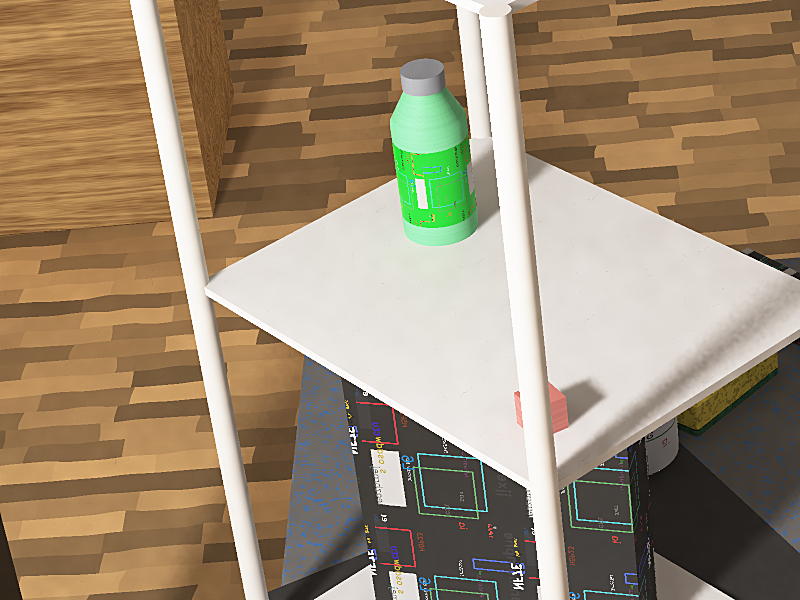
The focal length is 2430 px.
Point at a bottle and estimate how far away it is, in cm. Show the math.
Location: (432, 158)
Edge pixels: (420, 59), (443, 245)
Apparent size = sqrt((443 - 420)**2 + (245 - 59)**2) = 187 px
Real size ~ 13.3 cm
Depth = focal length * real size / apparent size = 2430 * 13.3 / 187 = 172.8 cm
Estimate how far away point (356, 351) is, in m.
1.597
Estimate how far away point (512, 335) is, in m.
1.592
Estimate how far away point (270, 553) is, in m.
3.005
